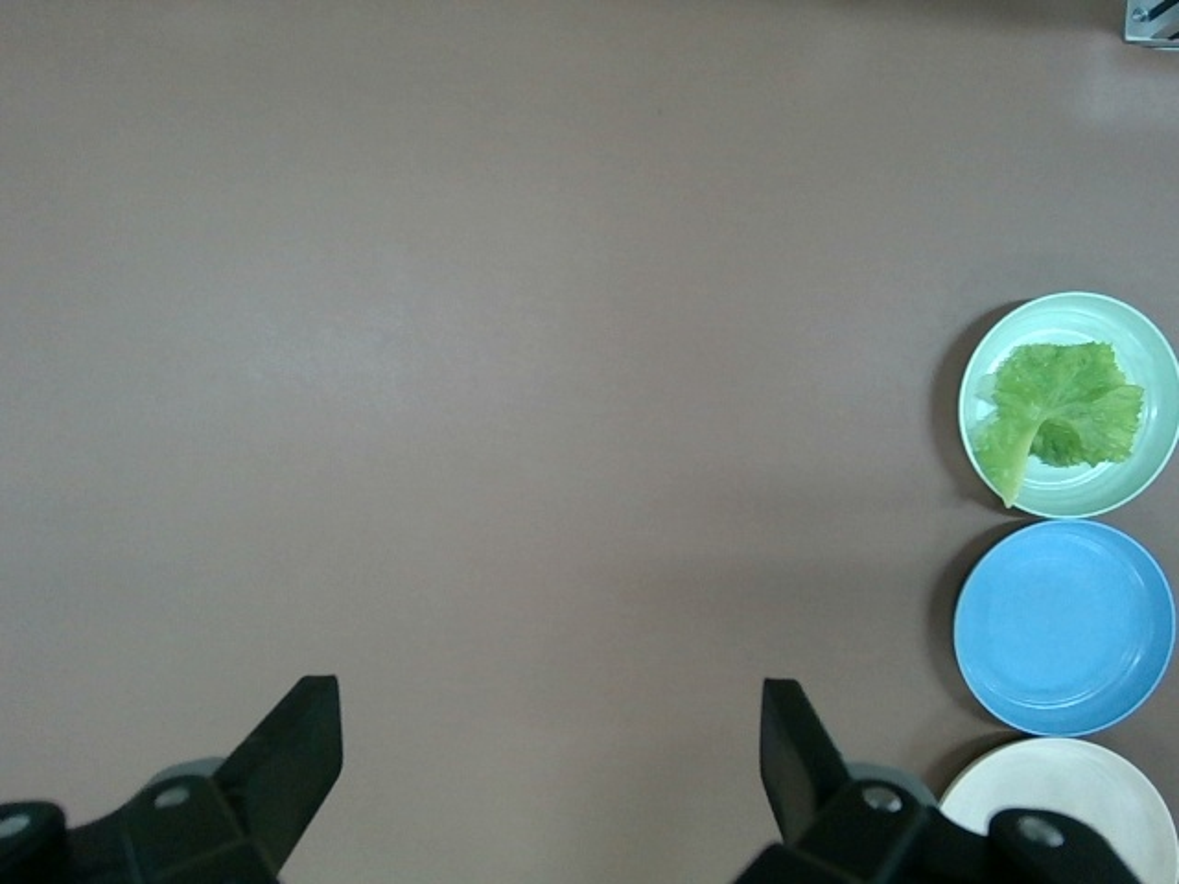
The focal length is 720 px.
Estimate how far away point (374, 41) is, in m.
0.627
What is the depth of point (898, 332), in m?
0.643
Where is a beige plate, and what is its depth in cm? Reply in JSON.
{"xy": [1058, 774], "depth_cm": 65.3}
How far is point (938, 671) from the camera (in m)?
0.659
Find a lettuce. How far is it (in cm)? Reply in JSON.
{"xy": [1060, 406], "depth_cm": 62.8}
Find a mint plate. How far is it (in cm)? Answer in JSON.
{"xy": [1106, 492], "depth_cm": 63.3}
